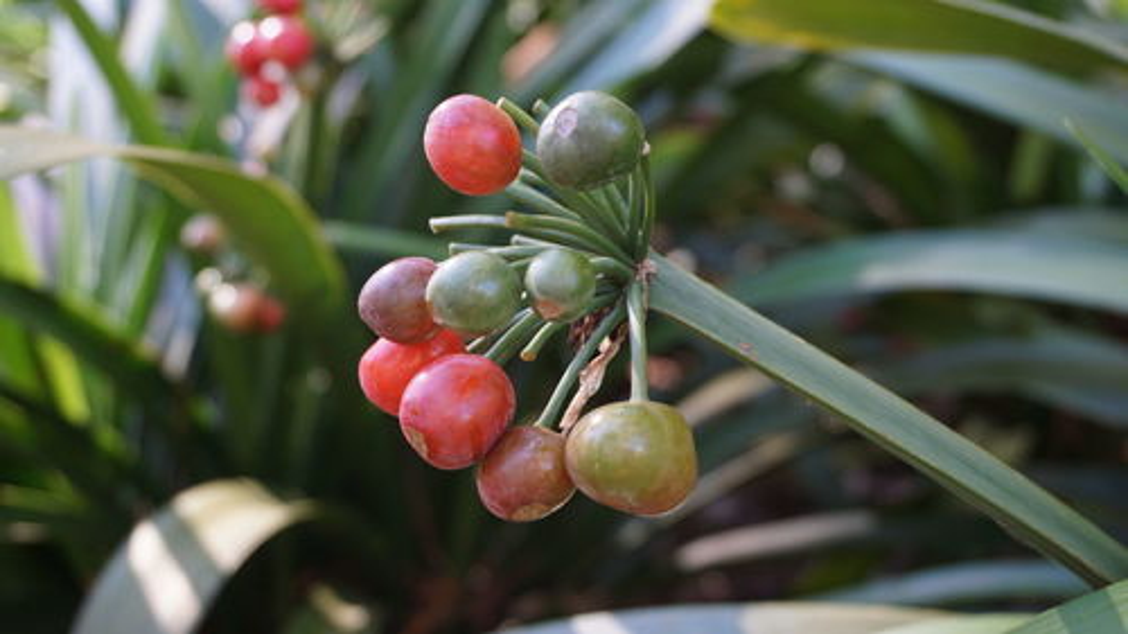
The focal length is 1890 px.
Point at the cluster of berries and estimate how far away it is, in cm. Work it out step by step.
Location: (531, 310)
Opposite edges: (522, 111), (540, 517)
Size in the image = √((540 − 522)² + (517 − 111)²) = 406 px
True size ≈ 6.7 cm
Distance = focal length × true size ÷ size in the image = 1890 × 6.7 ÷ 406 = 31.2 cm
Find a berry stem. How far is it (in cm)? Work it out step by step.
Location: (565, 231)
Opposite edges: (506, 215), (630, 258)
Size in the image = √((630 − 506)² + (258 − 215)²) = 131 px
True size ≈ 2.2 cm
Distance = focal length × true size ÷ size in the image = 1890 × 2.2 ÷ 131 = 31.7 cm
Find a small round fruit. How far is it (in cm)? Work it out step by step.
Location: (632, 456)
Opposite edges: (565, 445), (695, 468)
Size in the image = √((695 − 565)² + (468 − 445)²) = 132 px
True size ≈ 2.0 cm
Distance = focal length × true size ÷ size in the image = 1890 × 2.0 ÷ 132 = 28.6 cm
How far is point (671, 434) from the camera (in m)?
0.291
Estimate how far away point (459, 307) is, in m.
0.297
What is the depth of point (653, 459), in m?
0.288
